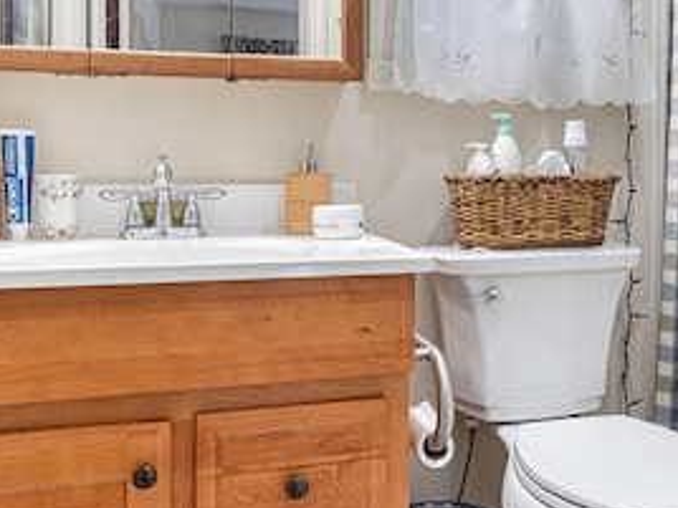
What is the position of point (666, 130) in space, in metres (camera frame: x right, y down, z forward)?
(0.83, -0.31, 1.89)

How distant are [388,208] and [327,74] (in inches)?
13.8

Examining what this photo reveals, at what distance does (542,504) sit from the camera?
1324mm

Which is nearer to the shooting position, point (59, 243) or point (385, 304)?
point (385, 304)

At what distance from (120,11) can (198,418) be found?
87 cm

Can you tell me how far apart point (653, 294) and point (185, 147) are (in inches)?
47.6

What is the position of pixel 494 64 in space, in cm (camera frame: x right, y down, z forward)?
(36, -44, 175)

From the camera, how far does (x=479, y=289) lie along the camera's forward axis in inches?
63.9

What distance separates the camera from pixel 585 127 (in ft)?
6.21

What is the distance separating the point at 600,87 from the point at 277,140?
78 centimetres

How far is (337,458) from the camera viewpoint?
1315 mm

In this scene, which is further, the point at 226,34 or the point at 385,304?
the point at 226,34

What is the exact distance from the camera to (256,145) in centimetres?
178

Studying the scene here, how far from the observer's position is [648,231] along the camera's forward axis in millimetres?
1955

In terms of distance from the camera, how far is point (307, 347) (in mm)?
1273

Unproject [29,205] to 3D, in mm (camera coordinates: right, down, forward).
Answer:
(-604, -104, 1656)

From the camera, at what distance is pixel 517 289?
1.63 meters

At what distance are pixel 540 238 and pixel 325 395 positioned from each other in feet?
2.05

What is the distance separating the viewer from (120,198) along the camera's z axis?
5.59 ft

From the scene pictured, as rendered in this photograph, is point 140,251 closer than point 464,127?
Yes

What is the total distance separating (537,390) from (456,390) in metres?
0.18
